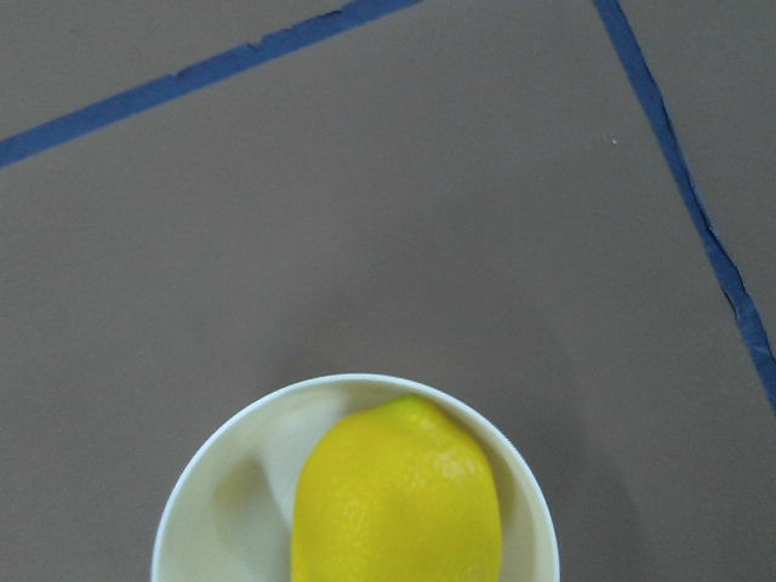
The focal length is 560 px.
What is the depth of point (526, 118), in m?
0.215
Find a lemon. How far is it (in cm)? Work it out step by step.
Position in the image: (397, 502)
Endpoints: (297, 488), (495, 488)
Span in the image = 495 - 297 = 198 px
Real span ≈ 6.0 cm
Distance from the camera = focal length × real span / span in the image = 560 × 6.0 / 198 = 17.0 cm
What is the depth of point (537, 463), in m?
0.208
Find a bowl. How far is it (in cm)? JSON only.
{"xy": [224, 526], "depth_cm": 18.3}
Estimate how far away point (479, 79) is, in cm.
21.5
